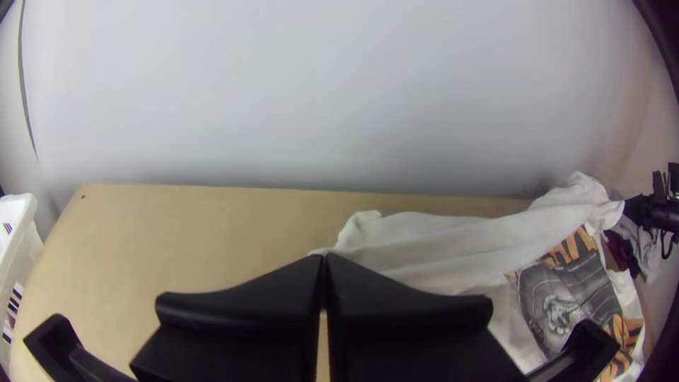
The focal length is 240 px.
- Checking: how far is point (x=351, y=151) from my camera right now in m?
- approx. 0.377 m
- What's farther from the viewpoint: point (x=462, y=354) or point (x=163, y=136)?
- point (x=163, y=136)
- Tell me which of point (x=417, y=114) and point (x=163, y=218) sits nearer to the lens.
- point (x=163, y=218)
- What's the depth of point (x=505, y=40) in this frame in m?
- approx. 0.258 m
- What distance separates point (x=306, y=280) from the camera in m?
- approx. 0.067 m
